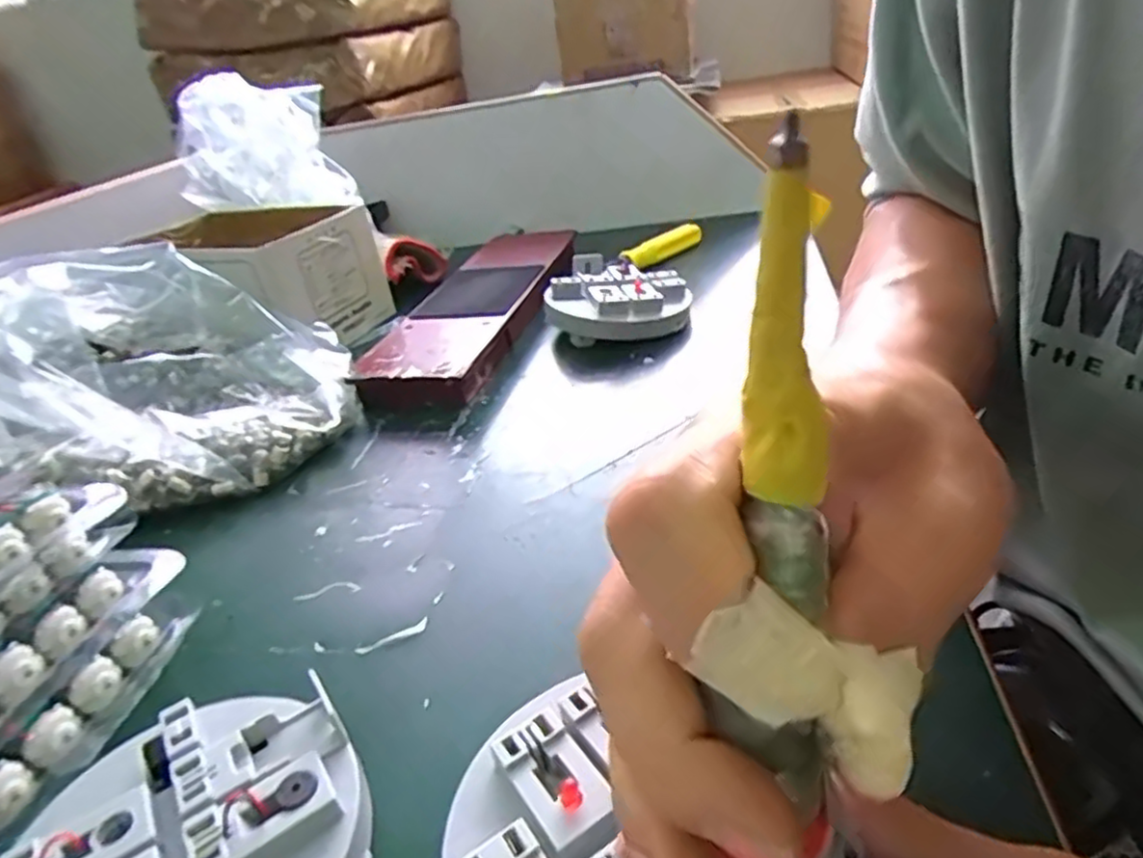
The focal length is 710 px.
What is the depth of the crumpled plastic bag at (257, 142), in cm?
65.7
